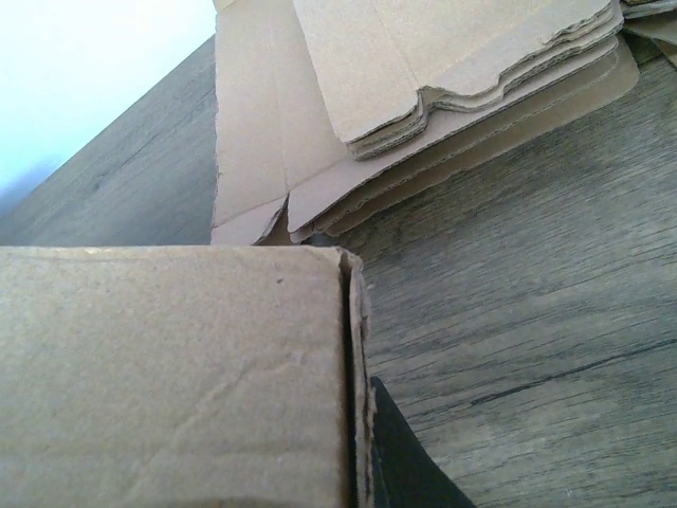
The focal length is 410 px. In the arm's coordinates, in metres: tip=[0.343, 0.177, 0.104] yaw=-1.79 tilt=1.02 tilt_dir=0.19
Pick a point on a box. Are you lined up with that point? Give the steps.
Box: pixel (177, 376)
Going straight down, the gripper lands at: (343, 403)
Error right in the image ≈ 0.000 m
Error up in the image ≈ 0.000 m
Image right, in the arm's axes = (cos(yaw), sin(yaw)) = (cos(-1.79), sin(-1.79)) = (-0.217, -0.976)
Image up, in the arm's axes = (-sin(yaw), cos(yaw)) = (0.976, -0.217)
Move = error right * image right + error up * image up = 0.000 * (-0.217, -0.976) + 0.000 * (0.976, -0.217) = (0.000, 0.000) m
Goal = tip + move = (0.343, 0.177) + (0.000, 0.000) = (0.343, 0.177) m
Distance to move = sqrt(0.000^2 + 0.000^2) = 0.000 m
Lined up (within 0.02 m)? 0.000 < 0.02, so yes
